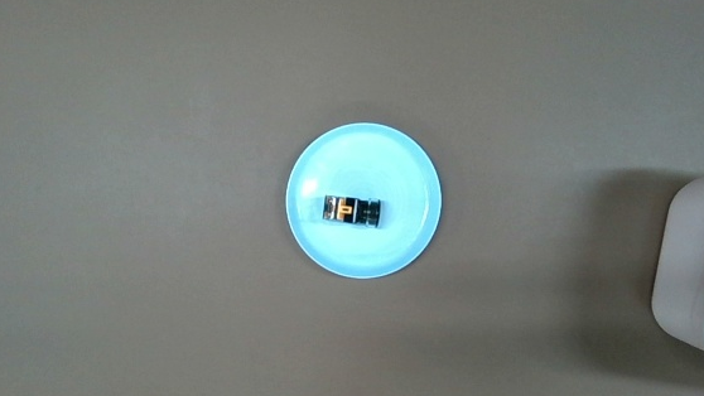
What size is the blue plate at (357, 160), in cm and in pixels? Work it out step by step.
Actual span: about 18.6 cm
Edge pixels: (363, 124), (363, 278)
Span in pixels = 278 - 124 = 154 px
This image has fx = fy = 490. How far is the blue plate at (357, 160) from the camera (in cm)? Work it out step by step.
Distance = focal length * actual span / span in pixels = 490 * 18.6 / 154 = 59.2 cm
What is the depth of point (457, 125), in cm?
59.6
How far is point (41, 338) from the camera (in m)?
0.633
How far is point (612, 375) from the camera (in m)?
0.610
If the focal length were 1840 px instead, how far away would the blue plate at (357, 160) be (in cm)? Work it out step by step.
Distance = focal length * actual span / span in pixels = 1840 * 18.6 / 154 = 222.2 cm
